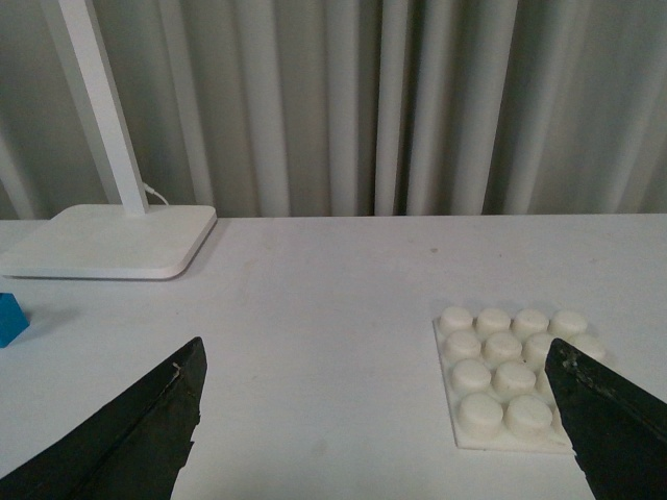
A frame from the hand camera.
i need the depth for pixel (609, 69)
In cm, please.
52.4 centimeters
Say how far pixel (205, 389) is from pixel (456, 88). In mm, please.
460 millimeters
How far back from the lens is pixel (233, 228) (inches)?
21.3 inches
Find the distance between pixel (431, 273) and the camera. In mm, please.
448 millimeters
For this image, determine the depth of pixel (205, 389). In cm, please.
31.5 centimeters
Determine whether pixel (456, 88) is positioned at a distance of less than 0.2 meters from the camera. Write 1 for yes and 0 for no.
0
